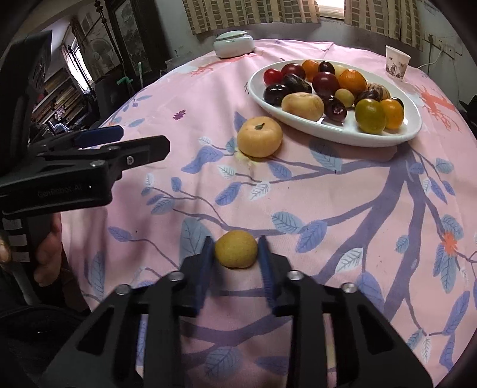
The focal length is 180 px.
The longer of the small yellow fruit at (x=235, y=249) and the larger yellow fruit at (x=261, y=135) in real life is the larger yellow fruit.
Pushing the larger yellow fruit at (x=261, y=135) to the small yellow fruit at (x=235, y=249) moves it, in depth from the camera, closer
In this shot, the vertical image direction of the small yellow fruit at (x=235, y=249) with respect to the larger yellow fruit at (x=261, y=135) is down.
